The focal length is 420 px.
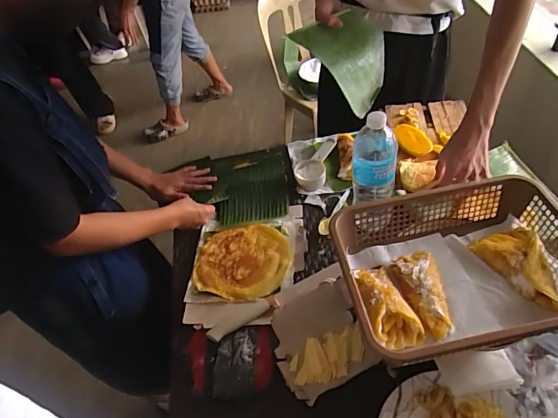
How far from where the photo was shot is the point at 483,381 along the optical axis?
1.942ft

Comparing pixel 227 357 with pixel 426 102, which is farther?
pixel 426 102

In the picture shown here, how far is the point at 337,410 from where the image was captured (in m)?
0.623

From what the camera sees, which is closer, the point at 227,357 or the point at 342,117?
the point at 227,357

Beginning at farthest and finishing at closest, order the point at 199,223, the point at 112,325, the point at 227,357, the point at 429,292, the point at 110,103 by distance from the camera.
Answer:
the point at 110,103, the point at 199,223, the point at 112,325, the point at 227,357, the point at 429,292

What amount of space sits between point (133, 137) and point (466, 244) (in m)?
2.278

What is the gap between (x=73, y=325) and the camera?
767mm

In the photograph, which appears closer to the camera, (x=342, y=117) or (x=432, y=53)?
(x=432, y=53)

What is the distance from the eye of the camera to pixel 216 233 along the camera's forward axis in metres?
0.882

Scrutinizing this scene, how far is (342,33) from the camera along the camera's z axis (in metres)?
0.954

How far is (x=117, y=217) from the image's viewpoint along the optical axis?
0.716m

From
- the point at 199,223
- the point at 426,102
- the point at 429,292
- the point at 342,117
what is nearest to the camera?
the point at 429,292

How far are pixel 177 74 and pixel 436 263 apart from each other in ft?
6.632

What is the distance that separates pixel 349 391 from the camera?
0.636 metres

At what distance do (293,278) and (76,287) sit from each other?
0.375 metres

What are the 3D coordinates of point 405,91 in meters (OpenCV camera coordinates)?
(0.332, -0.307, 1.079)

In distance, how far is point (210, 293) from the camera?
0.783 m

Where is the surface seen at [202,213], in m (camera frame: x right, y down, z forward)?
(-0.156, 0.010, 0.868)

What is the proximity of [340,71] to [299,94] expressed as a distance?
0.922m

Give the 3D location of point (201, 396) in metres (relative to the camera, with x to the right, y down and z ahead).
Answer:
(-0.124, 0.298, 0.668)

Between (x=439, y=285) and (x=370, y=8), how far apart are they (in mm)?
729

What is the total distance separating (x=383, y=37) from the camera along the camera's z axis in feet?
3.205

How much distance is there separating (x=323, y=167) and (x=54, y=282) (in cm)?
57.3
